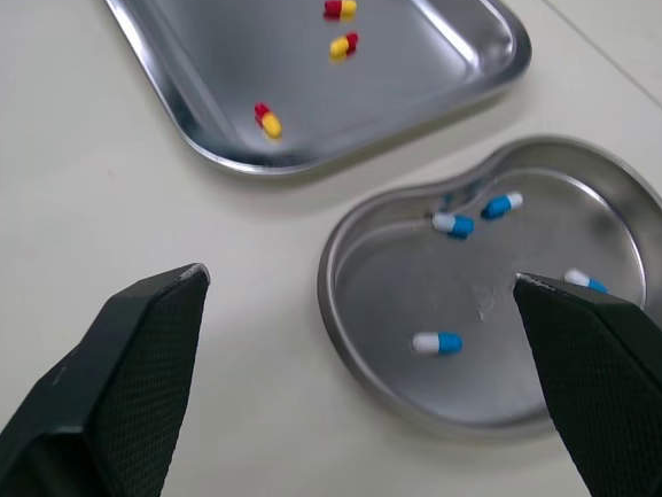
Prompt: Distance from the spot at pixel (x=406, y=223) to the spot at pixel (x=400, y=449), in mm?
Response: ~104 millimetres

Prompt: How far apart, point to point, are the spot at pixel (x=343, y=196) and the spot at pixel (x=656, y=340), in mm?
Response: ~173 millimetres

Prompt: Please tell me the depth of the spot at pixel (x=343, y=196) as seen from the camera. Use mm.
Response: ~230 millimetres

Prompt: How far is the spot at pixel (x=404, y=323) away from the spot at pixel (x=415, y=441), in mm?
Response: ~50 millimetres

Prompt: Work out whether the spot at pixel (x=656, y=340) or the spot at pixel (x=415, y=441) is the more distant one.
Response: The spot at pixel (x=415, y=441)

